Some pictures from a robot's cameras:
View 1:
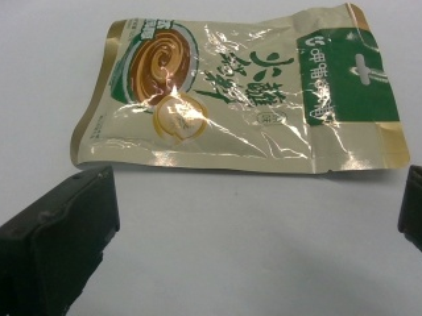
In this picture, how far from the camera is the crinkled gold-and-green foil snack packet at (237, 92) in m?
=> 0.171 m.
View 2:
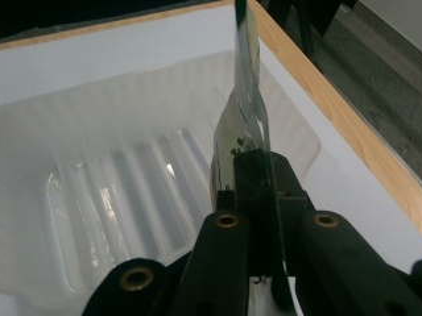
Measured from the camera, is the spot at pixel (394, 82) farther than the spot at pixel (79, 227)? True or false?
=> True.
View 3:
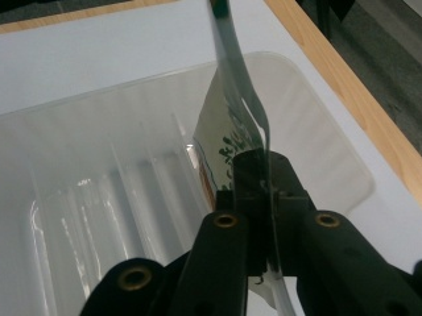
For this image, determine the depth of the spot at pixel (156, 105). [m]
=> 0.210 m.
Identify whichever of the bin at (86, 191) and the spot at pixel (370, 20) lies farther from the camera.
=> The spot at pixel (370, 20).
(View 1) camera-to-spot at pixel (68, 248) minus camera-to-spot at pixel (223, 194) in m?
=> -0.081 m.
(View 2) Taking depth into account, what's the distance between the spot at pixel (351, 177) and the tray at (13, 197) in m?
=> 0.320 m.
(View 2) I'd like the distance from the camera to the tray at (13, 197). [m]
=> 0.233 m.
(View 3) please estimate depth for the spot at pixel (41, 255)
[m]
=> 0.227 m.
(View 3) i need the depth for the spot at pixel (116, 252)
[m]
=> 0.229 m.
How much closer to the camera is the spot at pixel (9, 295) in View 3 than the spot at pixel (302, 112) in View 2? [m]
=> 0.141 m.
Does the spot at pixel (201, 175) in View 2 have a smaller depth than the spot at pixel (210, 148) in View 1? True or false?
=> False.
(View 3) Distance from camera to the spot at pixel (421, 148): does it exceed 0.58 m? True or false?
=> True.
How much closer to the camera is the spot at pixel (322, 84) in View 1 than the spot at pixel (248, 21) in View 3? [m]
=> 0.209 m.
